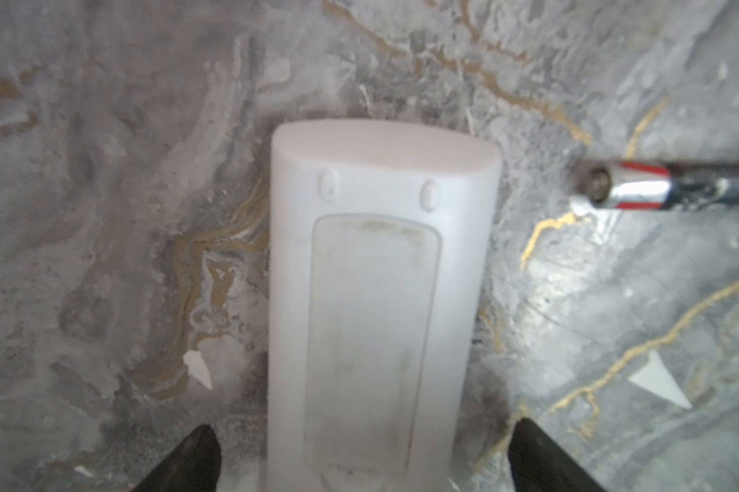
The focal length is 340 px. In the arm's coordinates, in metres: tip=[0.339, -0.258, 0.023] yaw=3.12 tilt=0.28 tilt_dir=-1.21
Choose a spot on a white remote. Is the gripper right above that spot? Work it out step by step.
White remote: pixel (376, 301)
Going straight down, the gripper lands at: (359, 444)
Gap right in the image ≈ 0.005 m
Gap up in the image ≈ 0.043 m
Image right, in the arm's axes = (cos(yaw), sin(yaw)) = (cos(3.12), sin(3.12)) = (-1.000, 0.022)
Image up, in the arm's axes = (-sin(yaw), cos(yaw)) = (-0.022, -1.000)
Move = gap right · image right + gap up · image up = 0.005 · (-1.000, 0.022) + 0.043 · (-0.022, -1.000) = (-0.006, -0.043) m
New position = tip + move = (0.339, -0.258) + (-0.006, -0.043) = (0.333, -0.301) m
Length of the move = √((-0.006)² + (-0.043)²) = 0.043 m
Lined up (within 0.02 m)? 0.043 ≥ 0.02, so no
